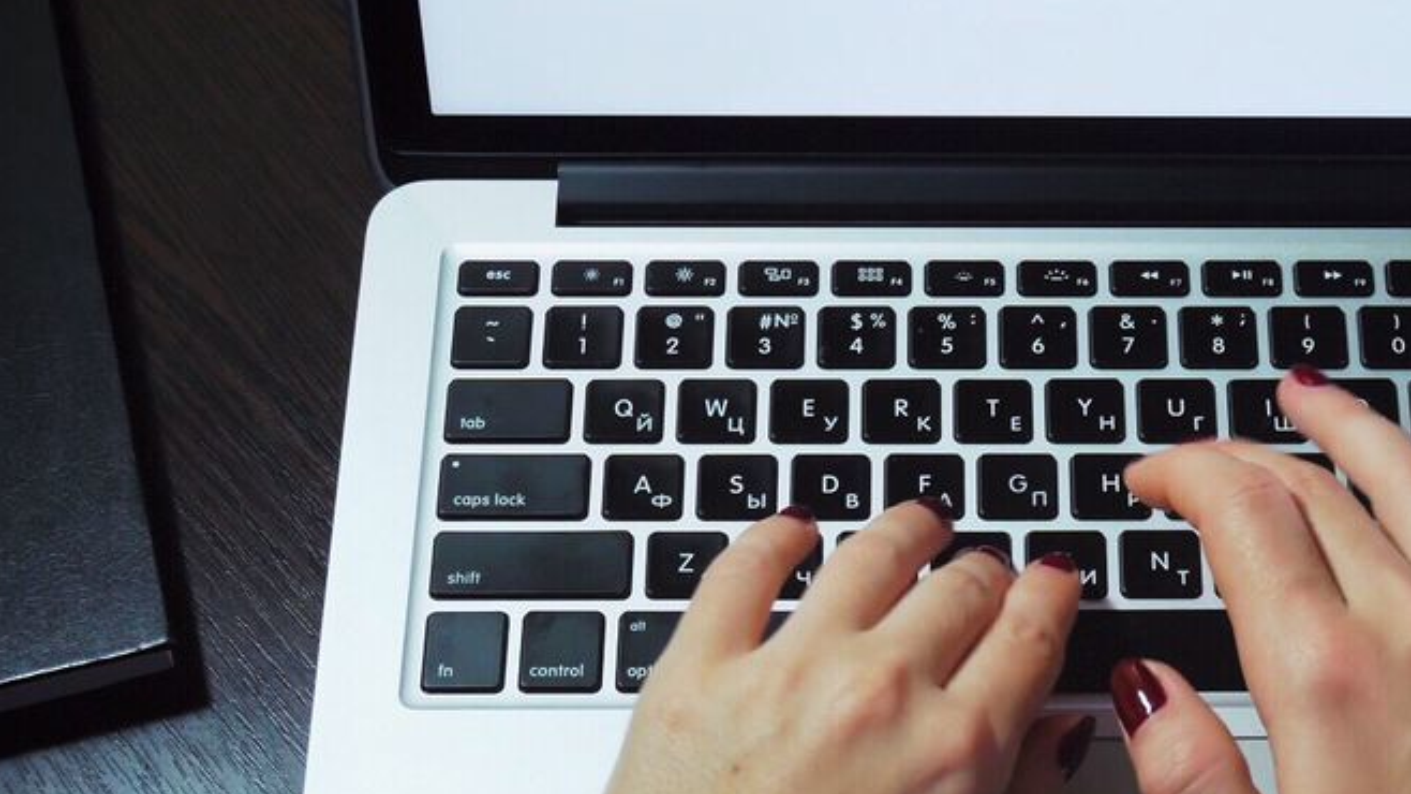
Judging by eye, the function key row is 520 millimetres from the camera.
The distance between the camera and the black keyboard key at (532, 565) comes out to 486 millimetres.
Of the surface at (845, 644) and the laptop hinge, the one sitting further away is the laptop hinge.
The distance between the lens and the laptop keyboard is 502 millimetres.
